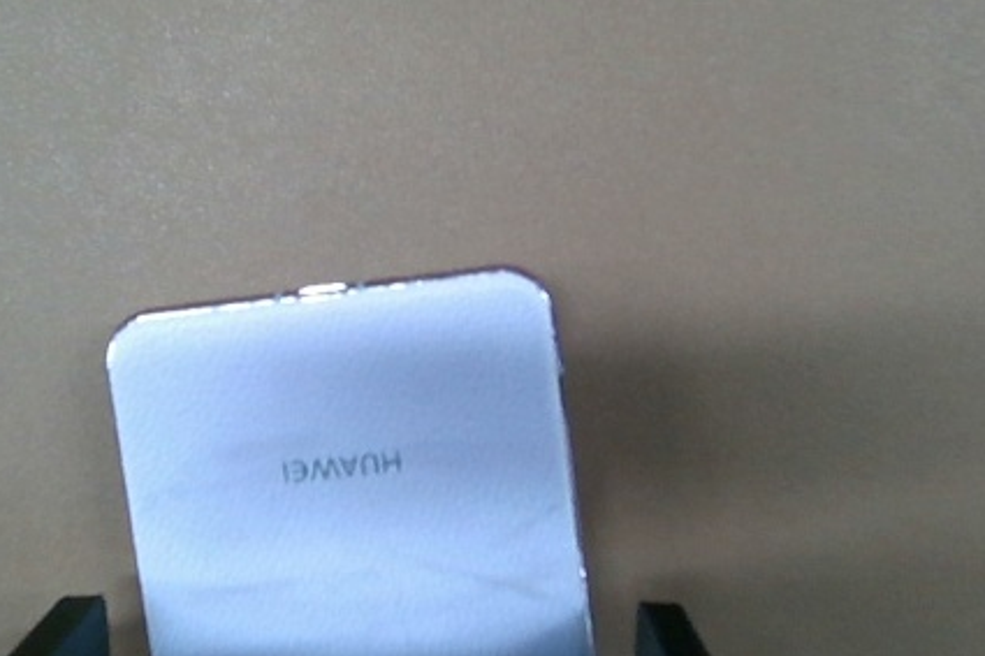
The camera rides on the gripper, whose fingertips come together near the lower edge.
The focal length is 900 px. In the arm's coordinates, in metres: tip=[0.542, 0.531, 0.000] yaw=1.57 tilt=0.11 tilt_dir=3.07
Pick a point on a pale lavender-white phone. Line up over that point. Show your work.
Pale lavender-white phone: pixel (353, 527)
Spot straight below the gripper: (380, 624)
Error right in the image ≈ -0.003 m
Error up in the image ≈ 0.024 m
Image right, in the arm's axes = (cos(yaw), sin(yaw)) = (cos(1.57), sin(1.57)) = (0.001, 1.000)
Image up, in the arm's axes = (-sin(yaw), cos(yaw)) = (-1.000, 0.001)
Move = error right * image right + error up * image up = -0.003 * (0.001, 1.000) + 0.024 * (-1.000, 0.001) = (-0.024, -0.003) m
Goal = tip + move = (0.542, 0.531) + (-0.024, -0.003) = (0.518, 0.528) m
Length of the move = sqrt((-0.024)^2 + (-0.003)^2) = 0.024 m
Lined up to begin with (within 0.02 m)? 0.024 >= 0.02, so no
